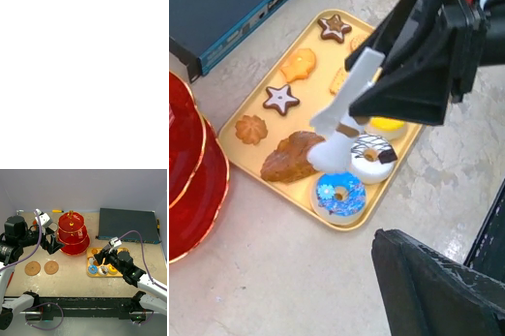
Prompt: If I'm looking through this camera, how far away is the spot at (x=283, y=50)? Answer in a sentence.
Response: The camera depth at the spot at (x=283, y=50) is 61.8 cm.

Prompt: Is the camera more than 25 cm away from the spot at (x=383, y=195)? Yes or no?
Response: Yes.

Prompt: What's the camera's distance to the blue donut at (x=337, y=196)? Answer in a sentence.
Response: Seen from the camera, the blue donut at (x=337, y=196) lies at a depth of 51.9 cm.

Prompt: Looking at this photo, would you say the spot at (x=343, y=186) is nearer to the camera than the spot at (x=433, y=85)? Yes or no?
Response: No.

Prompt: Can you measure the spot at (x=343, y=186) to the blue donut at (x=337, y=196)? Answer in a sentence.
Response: From the spot at (x=343, y=186) to the blue donut at (x=337, y=196) it is 1.4 cm.

